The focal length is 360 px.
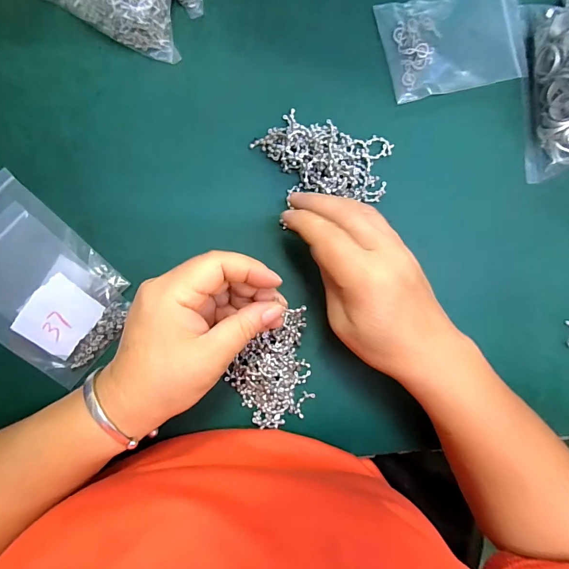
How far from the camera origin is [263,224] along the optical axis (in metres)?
0.288

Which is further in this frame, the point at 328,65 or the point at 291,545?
the point at 328,65

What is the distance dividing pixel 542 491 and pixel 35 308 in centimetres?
35.9

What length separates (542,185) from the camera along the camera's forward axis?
306 millimetres

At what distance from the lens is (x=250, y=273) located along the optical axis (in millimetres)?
209

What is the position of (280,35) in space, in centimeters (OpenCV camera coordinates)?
(-0.3, -19.6, 27.3)

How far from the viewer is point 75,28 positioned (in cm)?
25.6

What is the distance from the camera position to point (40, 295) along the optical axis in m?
0.254

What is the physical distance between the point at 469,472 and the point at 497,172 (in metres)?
0.239

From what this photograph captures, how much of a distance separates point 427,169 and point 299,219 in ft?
0.451

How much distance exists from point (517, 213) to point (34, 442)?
38.5cm

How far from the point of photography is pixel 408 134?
29.1 centimetres

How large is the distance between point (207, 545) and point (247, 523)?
0.89 inches

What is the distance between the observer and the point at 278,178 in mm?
281

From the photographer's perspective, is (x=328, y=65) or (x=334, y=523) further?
(x=328, y=65)

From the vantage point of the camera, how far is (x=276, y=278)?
0.218 m

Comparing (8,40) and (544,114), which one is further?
(544,114)

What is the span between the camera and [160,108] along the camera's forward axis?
27.0cm

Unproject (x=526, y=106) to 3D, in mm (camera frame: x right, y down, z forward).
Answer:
(207, -153, 305)

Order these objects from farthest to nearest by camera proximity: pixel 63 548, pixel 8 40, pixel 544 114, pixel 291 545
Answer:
1. pixel 544 114
2. pixel 8 40
3. pixel 291 545
4. pixel 63 548

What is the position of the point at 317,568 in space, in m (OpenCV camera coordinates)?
(0.016, 0.138, 0.180)

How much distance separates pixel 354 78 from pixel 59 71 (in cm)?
22.4

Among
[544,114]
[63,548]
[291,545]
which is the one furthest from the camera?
[544,114]
